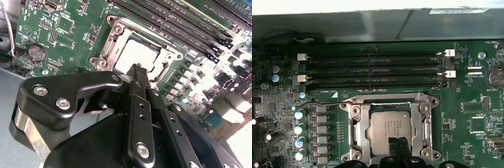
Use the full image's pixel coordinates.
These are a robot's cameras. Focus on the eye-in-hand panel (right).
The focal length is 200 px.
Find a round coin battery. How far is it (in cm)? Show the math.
Pixel: (497, 77)
Edges: (496, 66), (496, 88)
Apparent span = 88 − 66 = 22 px
True span ≈ 2.2 cm
Depth = focal length × true span ÷ apparent span = 200 × 2.2 ÷ 22 = 20.0 cm
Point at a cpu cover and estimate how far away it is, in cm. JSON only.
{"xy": [425, 127], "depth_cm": 20.1}
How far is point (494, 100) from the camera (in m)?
0.211
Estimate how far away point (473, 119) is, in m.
0.210
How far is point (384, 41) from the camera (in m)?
0.202
